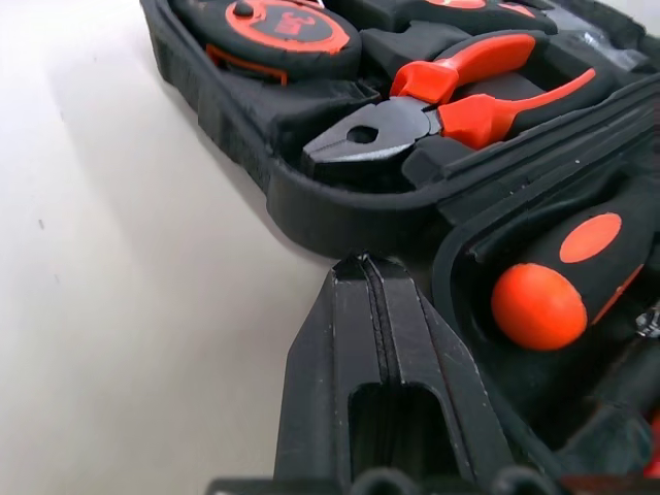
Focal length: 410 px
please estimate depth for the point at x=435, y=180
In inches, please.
The point at x=435, y=180 sits about 3.8 inches away.
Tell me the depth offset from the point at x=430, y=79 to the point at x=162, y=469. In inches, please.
Just about -1.9 inches.
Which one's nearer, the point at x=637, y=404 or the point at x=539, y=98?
The point at x=637, y=404, it seems.
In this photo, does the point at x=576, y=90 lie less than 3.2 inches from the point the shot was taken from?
No.
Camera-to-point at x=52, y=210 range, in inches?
Roughly 4.3 inches.
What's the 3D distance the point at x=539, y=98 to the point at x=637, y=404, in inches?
My estimate is 3.5 inches.
